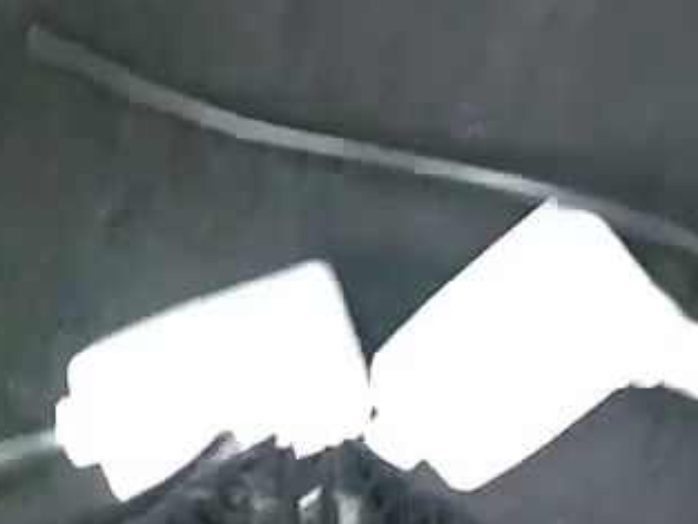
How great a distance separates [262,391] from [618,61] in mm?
84

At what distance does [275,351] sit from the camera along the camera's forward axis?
0.177m

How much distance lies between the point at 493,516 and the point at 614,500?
2.4 cm

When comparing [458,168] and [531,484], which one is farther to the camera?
[531,484]

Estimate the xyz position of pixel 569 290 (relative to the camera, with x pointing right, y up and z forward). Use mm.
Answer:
(37, -5, 168)

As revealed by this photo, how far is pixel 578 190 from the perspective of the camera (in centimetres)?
18.2

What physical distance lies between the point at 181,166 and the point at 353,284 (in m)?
0.038

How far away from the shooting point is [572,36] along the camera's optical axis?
17.5 cm

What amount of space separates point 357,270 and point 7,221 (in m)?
0.064

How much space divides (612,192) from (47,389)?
0.368 feet

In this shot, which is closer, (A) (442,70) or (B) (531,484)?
(A) (442,70)

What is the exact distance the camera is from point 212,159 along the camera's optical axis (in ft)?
0.597

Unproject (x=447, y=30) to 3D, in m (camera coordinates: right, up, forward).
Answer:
(0.017, 0.039, 0.175)

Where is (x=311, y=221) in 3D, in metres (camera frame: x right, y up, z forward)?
(-0.007, 0.007, 0.185)

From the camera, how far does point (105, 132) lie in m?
0.181

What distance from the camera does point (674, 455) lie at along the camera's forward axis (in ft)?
0.643

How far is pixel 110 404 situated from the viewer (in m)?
0.180

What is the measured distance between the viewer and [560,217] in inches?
6.92

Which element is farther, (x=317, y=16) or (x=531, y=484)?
(x=531, y=484)

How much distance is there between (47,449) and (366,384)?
65 mm

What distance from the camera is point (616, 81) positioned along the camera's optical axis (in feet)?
0.579
